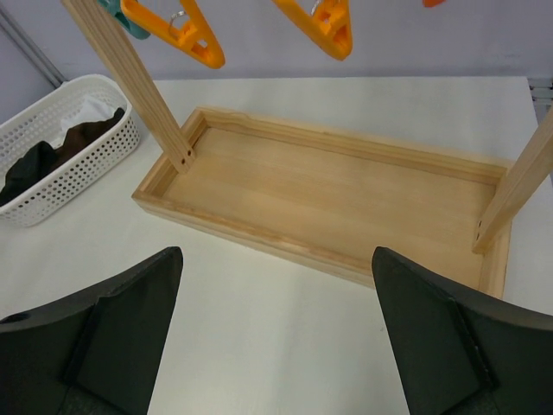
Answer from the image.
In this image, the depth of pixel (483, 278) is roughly 44.0 centimeters.
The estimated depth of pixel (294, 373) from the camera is 43.8 centimeters.
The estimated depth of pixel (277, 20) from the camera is 65.3 centimeters.
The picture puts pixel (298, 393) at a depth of 42.6 centimeters.
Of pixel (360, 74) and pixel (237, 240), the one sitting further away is pixel (360, 74).
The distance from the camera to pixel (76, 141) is 68.3 centimeters.
